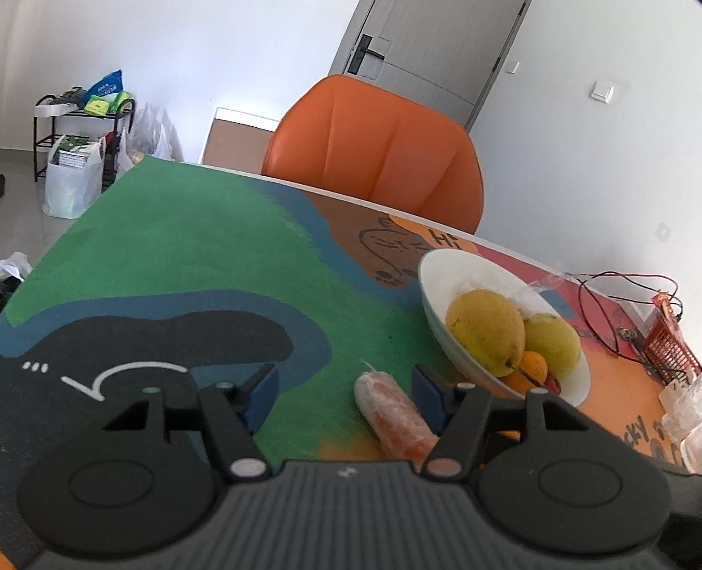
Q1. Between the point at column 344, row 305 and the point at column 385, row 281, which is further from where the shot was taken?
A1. My answer is the point at column 385, row 281.

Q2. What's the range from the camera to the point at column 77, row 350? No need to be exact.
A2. Looks like 142 millimeters.

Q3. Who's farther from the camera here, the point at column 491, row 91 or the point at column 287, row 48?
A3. That would be the point at column 491, row 91.

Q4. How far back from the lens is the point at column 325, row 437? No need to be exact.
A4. About 171 millimeters.

